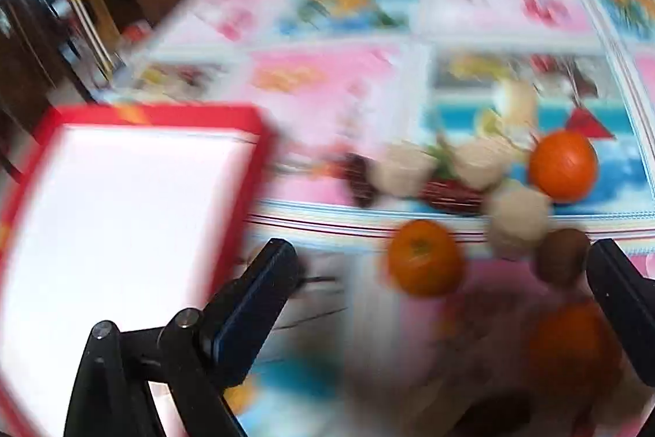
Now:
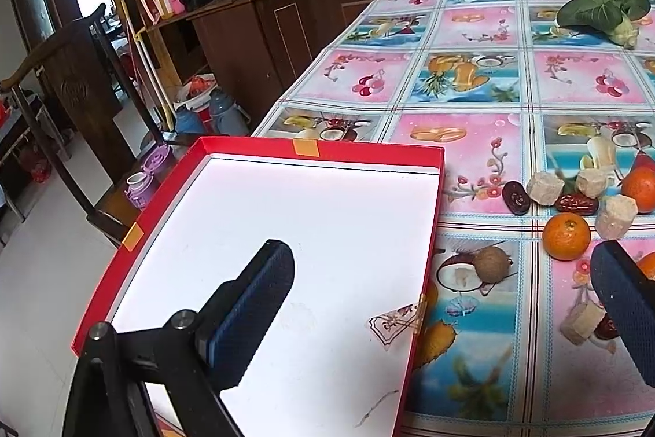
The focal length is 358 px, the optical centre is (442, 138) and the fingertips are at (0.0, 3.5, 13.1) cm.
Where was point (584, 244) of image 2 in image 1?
[450, 274]
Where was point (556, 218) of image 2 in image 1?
[405, 229]
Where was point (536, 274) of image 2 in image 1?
[374, 315]
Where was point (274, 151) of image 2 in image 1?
[107, 117]
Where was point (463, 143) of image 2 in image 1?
[315, 91]
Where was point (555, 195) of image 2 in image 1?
[416, 183]
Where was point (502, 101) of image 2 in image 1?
[385, 30]
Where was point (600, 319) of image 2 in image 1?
[468, 407]
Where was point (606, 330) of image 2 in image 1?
[477, 427]
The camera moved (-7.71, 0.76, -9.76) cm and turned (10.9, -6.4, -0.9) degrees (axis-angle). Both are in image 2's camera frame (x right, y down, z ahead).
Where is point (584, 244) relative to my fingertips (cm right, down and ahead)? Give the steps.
Same point in image 1: (450, 274)
Lens distortion: large, but it mostly cancels out here
With the camera's turn undone = (450, 274) rotated by (-10.9, 6.4, 0.9) degrees = (490, 361)
Shift in y = 361 − 244 = 117 px
Pixels from centre = 361 − 138 = 223 px
Depth = (focal length × move down − pixels from centre × move ahead) ÷ shift = (358 × 0.76 − 223 × (-9.76)) ÷ 117 = (272.08 − (-2176.48)) ÷ 117 = 2448.56 ÷ 117 = 20.9 cm
Right of the camera ≈ 9.1 cm
Down from the camera ≈ 6.7 cm
From the fingertips = (right, down, depth) − fingertips = (9.1, 6.7, 20.9) − (0.0, 3.5, 13.1) = (9.1, 3.2, 7.8) cm
If I closed now, would that point be between the fingertips? no
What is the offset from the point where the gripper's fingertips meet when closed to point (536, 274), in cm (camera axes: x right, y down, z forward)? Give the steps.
Same point in image 1: (374, 315)
Lens distortion: too large to triangulate
Estimated depth ≈ 21.7 cm
Right of the camera ≈ 6.2 cm
Down from the camera ≈ 8.9 cm
From the fingertips = (right, down, depth) − fingertips = (6.2, 8.9, 21.7) − (0.0, 3.5, 13.1) = (6.2, 5.4, 8.6) cm
If I closed now, would that point be between the fingertips? no
